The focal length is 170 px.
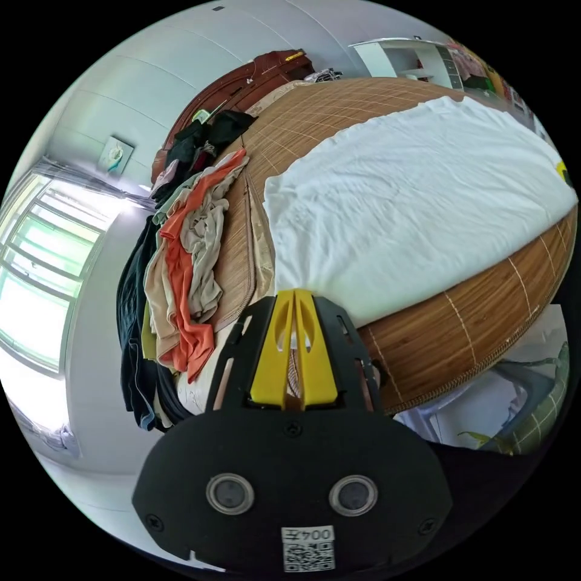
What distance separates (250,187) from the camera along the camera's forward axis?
404 millimetres

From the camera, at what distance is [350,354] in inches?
3.03

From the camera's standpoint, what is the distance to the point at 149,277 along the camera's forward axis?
0.348 meters

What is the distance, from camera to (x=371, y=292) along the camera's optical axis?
0.127 m

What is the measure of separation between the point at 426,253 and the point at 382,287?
4.8 cm

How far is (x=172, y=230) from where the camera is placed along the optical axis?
1.178ft

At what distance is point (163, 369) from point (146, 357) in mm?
50

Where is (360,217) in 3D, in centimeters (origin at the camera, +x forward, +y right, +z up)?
(17.3, 7.6, 8.9)

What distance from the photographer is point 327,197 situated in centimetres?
21.9

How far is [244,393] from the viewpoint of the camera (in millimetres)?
61

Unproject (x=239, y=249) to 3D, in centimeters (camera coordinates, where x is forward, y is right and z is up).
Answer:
(32.8, -10.8, 9.4)

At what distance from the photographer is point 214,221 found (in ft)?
1.321

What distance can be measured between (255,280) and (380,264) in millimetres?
187

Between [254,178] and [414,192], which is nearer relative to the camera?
[414,192]

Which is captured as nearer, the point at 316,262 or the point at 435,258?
the point at 435,258

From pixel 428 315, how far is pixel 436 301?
0.039 feet

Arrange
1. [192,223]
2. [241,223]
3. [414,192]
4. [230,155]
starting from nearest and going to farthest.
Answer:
[414,192]
[241,223]
[192,223]
[230,155]

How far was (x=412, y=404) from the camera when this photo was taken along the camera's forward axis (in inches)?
3.66

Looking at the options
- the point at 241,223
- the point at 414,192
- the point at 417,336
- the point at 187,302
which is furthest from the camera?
the point at 241,223

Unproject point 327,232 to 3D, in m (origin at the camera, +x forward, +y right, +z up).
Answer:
(0.192, 0.040, 0.075)

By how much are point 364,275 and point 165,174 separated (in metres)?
1.479

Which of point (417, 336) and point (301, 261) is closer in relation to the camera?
point (417, 336)

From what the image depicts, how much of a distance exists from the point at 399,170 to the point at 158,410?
70.8cm
